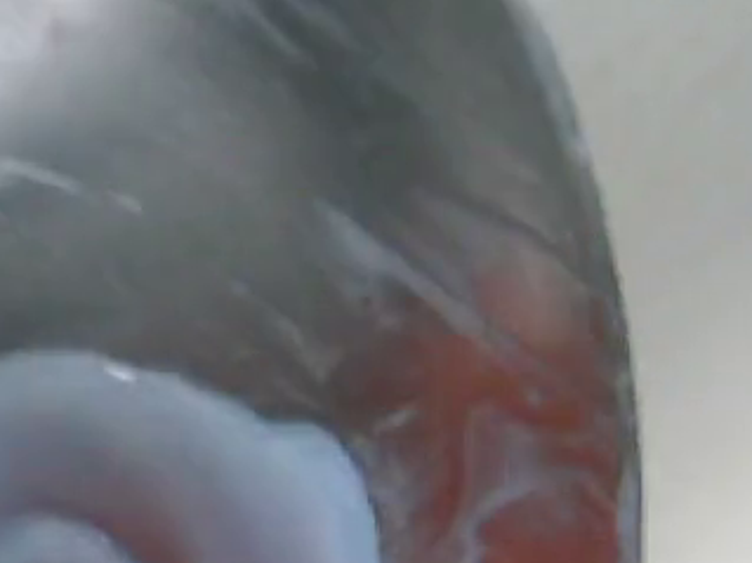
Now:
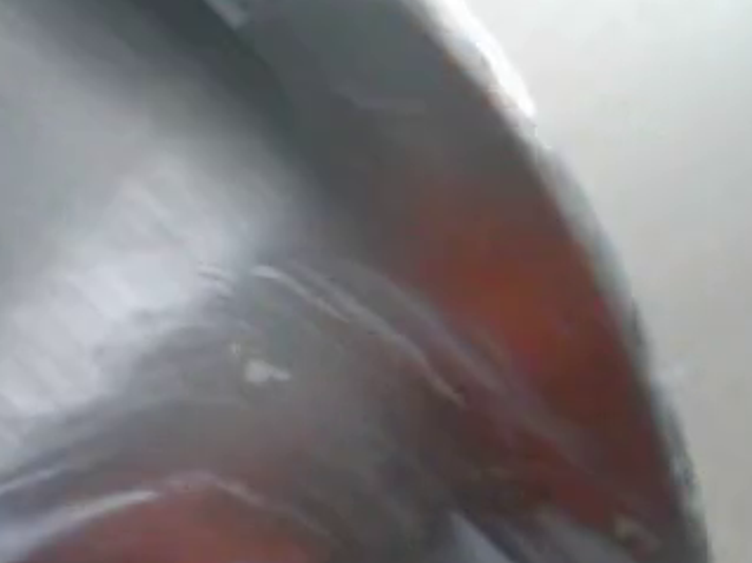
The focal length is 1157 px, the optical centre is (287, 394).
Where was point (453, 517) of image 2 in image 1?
[314, 201]
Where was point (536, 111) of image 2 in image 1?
out of view
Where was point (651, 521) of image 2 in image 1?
[540, 195]
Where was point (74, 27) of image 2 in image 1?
out of view
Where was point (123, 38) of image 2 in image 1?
out of view
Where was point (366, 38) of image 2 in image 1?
out of view
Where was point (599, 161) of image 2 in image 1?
out of view
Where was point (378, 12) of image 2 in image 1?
out of view
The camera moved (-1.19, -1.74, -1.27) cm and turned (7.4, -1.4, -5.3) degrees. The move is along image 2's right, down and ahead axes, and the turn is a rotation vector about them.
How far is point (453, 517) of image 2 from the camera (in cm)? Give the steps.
Same point in image 1: (314, 201)
Lens distortion: small
Corrected for the turn = (314, 201) rotated by (-7.4, 1.4, 5.3) degrees = (352, 356)
Disparity in y = 356 - 517 = -161 px
Pixels from centre = 356 - 394 = -38 px
Depth = (focal length × move down - pixels from centre × move ahead) / disparity = (1157 × (-1.74) - (-38) × (-1.27)) / (-161) = (-2013.18 - 48.26) / (-161) = -2061.44 / (-161) = 12.8 cm
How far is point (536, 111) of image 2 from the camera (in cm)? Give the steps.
Same point in image 1: out of view, so can't triangulate
Depth ≈ 12.5 cm
